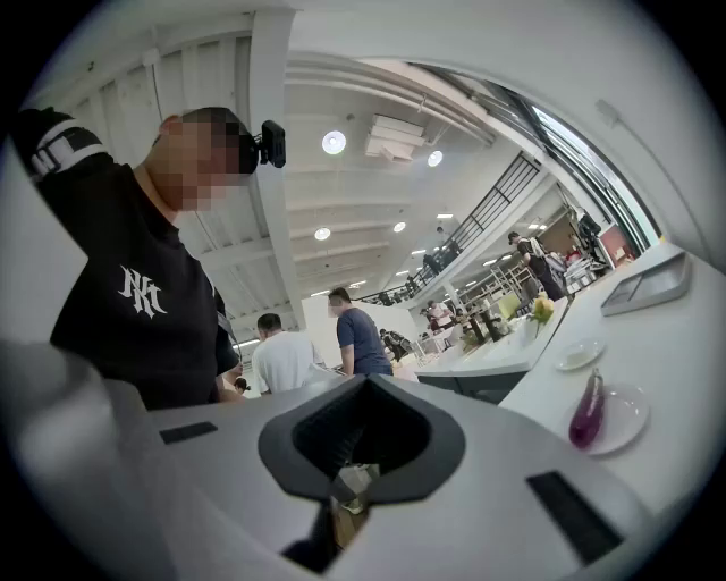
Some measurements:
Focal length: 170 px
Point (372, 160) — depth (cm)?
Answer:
Looks like 366.7 cm.
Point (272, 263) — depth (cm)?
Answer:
Point (272, 263) sits about 206.9 cm away.
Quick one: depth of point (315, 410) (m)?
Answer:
Roughly 0.065 m from the viewpoint.
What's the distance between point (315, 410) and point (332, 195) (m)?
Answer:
Somewhere around 4.874 m.
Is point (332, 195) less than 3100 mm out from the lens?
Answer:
nope
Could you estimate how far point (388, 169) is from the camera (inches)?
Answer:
It's about 158.1 in away.
